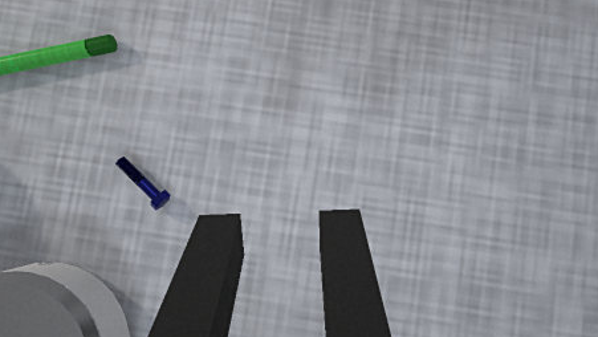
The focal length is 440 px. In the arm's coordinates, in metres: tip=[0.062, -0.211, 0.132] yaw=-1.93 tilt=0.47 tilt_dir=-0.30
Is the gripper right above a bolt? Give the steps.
Bolt: at (143, 183)
Spot straight below the gripper: (294, 218)
Error right in the picture ≈ -0.075 m
Error up in the picture ≈ 0.021 m
Picture right, in the arm's axes = (cos(yaw), sin(yaw)) = (cos(-1.93), sin(-1.93)) = (-0.352, -0.936)
Picture up, in the arm's axes = (-sin(yaw), cos(yaw)) = (0.936, -0.352)
Move = error right · picture right + error up · picture up = -0.075 · (-0.352, -0.936) + 0.021 · (0.936, -0.352) = (0.046, 0.063) m
Goal = tip + move = (0.062, -0.211) + (0.046, 0.063) = (0.108, -0.148) m
Length of the move = √(0.046² + 0.063²) = 0.078 m
Lined up (within 0.02 m)? 0.078 ≥ 0.02, so no
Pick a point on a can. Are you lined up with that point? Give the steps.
Can: at (49, 335)
Spot straight below the gripper: (294, 218)
Error right in the picture ≈ -0.105 m
Error up in the picture ≈ -0.043 m
Picture right, in the arm's axes = (cos(yaw), sin(yaw)) = (cos(-1.93), sin(-1.93)) = (-0.352, -0.936)
Picture up, in the arm's axes = (-sin(yaw), cos(yaw)) = (0.936, -0.352)
Move = error right · picture right + error up · picture up = -0.105 · (-0.352, -0.936) + (-0.043) · (0.936, -0.352) = (-0.003, 0.113) m
Goal = tip + move = (0.062, -0.211) + (-0.003, 0.113) = (0.059, -0.098) m
Length of the move = √((-0.003)² + 0.113²) = 0.113 m
Lined up (within 0.02 m)? 0.113 ≥ 0.02, so no
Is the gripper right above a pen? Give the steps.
Pen: at (45, 56)
Spot straight below the gripper: (294, 218)
Error right in the picture ≈ -0.126 m
Error up in the picture ≈ 0.088 m
Picture right, in the arm's axes = (cos(yaw), sin(yaw)) = (cos(-1.93), sin(-1.93)) = (-0.352, -0.936)
Picture up, in the arm's axes = (-sin(yaw), cos(yaw)) = (0.936, -0.352)
Move = error right · picture right + error up · picture up = -0.126 · (-0.352, -0.936) + 0.088 · (0.936, -0.352) = (0.127, 0.087) m
Goal = tip + move = (0.062, -0.211) + (0.127, 0.087) = (0.189, -0.124) m
Length of the move = √(0.127² + 0.087²) = 0.154 m
Lined up (within 0.02 m)? 0.154 ≥ 0.02, so no
